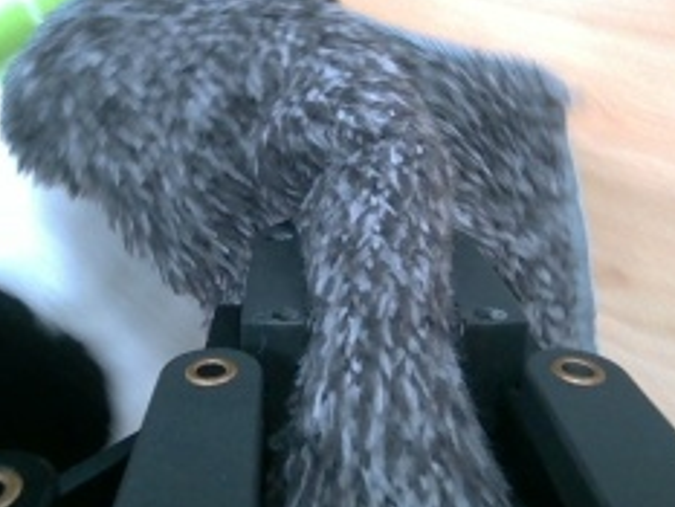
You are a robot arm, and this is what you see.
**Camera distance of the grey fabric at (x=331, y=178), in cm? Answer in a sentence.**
The camera sees the grey fabric at (x=331, y=178) at a depth of 9.2 cm.

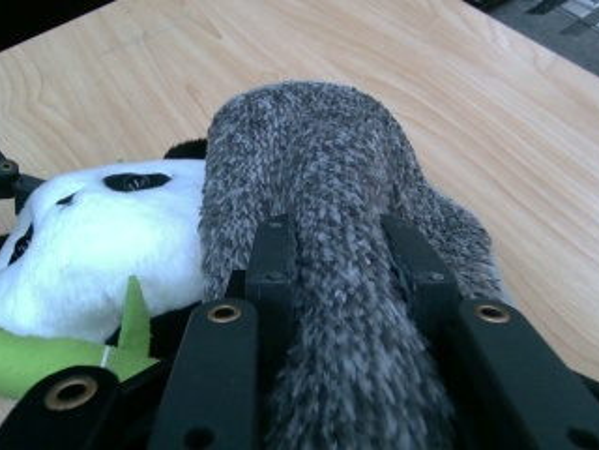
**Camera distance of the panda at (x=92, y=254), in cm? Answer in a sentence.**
The camera sees the panda at (x=92, y=254) at a depth of 13.4 cm.

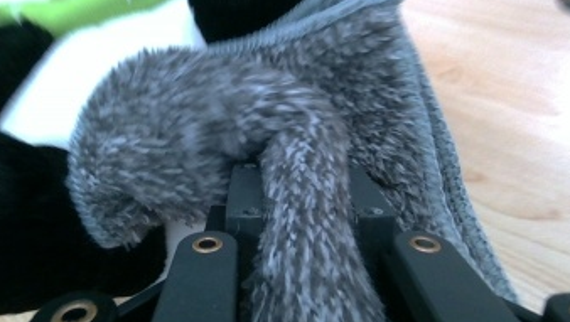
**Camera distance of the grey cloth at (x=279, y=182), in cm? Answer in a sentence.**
The camera sees the grey cloth at (x=279, y=182) at a depth of 8.4 cm.

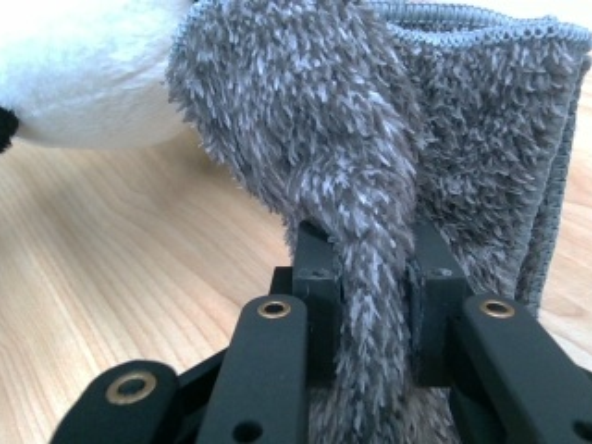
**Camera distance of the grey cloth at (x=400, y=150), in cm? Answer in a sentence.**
The camera sees the grey cloth at (x=400, y=150) at a depth of 8.5 cm.

